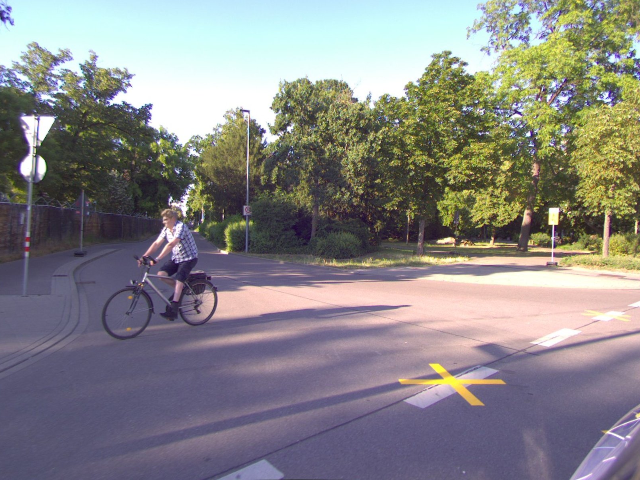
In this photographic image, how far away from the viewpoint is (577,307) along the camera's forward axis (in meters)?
8.71

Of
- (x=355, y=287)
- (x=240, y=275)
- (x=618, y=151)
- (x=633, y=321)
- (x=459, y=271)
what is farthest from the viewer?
(x=618, y=151)

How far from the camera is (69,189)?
2563 centimetres

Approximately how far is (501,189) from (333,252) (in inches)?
1194

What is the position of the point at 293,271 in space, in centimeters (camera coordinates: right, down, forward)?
(-100, 113, 1474)

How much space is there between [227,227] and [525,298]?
20.3m

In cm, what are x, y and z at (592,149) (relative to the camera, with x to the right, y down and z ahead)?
(1361, -438, 2054)

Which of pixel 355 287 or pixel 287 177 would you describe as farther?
pixel 287 177

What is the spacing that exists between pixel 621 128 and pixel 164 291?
2350cm

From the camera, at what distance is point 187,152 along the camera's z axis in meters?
70.2

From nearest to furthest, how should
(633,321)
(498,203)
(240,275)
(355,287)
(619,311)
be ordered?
(633,321)
(619,311)
(355,287)
(240,275)
(498,203)

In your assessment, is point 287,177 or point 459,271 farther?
point 287,177

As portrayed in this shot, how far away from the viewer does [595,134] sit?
20.3 m

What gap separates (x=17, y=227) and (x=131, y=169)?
4429 centimetres

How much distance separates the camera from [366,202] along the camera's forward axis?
2857cm

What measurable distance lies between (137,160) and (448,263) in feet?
160

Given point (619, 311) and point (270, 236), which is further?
point (270, 236)

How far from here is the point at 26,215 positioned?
54.6ft

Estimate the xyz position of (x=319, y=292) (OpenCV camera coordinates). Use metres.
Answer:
(-0.02, 1.23, 9.74)

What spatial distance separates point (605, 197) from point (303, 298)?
20022 mm

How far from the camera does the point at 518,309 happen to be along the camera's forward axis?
8.18m

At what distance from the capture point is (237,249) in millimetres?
25221

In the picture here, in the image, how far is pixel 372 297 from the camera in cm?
924
